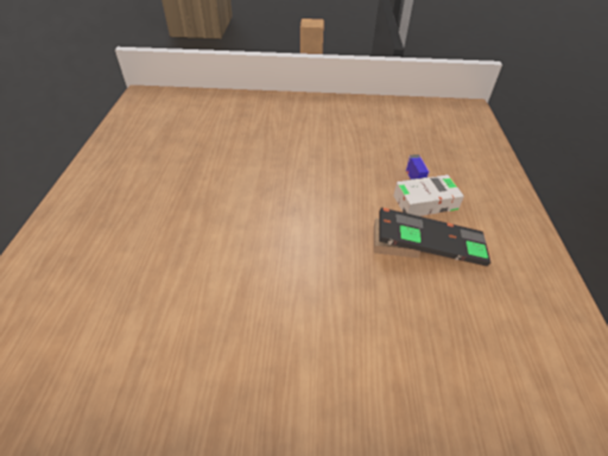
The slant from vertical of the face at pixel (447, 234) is 80 degrees.
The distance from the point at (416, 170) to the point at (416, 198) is 0.099 m.
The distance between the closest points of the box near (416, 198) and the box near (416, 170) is 0.013 m.
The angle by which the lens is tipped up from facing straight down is 44 degrees.
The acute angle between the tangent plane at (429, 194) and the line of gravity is 89 degrees.
